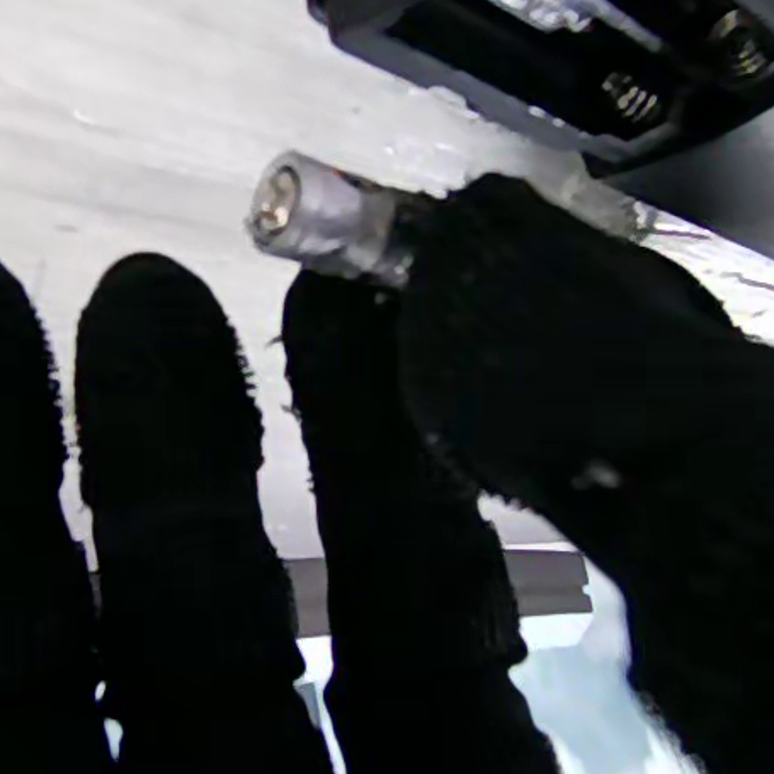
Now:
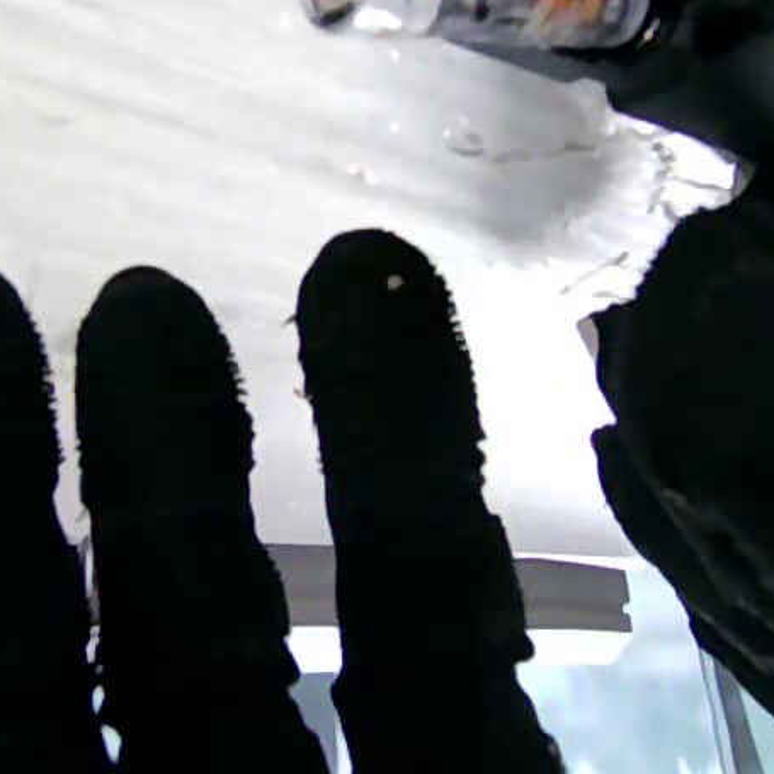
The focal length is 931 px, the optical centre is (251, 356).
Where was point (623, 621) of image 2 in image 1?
[584, 602]
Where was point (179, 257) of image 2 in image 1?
hidden
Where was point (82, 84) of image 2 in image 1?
[96, 196]
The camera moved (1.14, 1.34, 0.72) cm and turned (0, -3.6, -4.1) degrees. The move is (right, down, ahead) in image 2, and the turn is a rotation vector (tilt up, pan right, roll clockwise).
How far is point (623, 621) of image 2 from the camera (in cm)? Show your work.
Match in image 1: (584, 602)
Lens distortion: small
With the camera's turn undone = (584, 602) rotated by (0, 3.6, 4.1) degrees = (632, 634)
Disparity in y = 634 - 621 = 13 px
Pixels from centre = 634 - 356 = 278 px
Depth = (focal length × move down - pixels from centre × move ahead) / disparity = (931 × 1.34 - 278 × 0.72) / 13 = (1247.54 - 200.16) / 13 = 1047.38 / 13 = 80.6 cm
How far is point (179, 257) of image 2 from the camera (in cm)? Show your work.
Match in image 1: hidden, so can't triangulate
Depth by eye ≈ 18.4 cm
